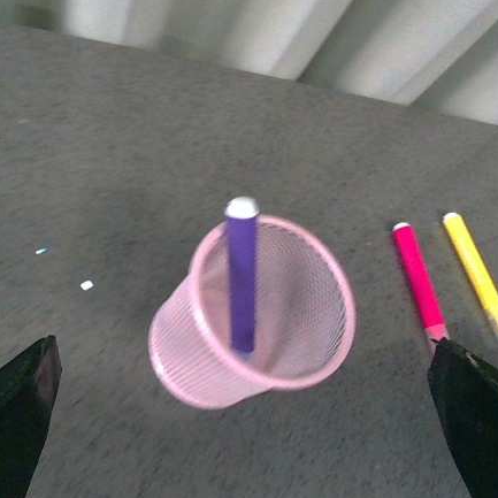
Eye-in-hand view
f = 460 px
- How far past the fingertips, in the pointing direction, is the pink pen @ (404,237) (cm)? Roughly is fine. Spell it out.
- twenty-nine centimetres
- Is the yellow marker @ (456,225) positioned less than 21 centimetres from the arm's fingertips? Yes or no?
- no
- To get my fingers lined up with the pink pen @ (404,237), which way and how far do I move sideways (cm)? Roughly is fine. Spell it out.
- eighteen centimetres to the right
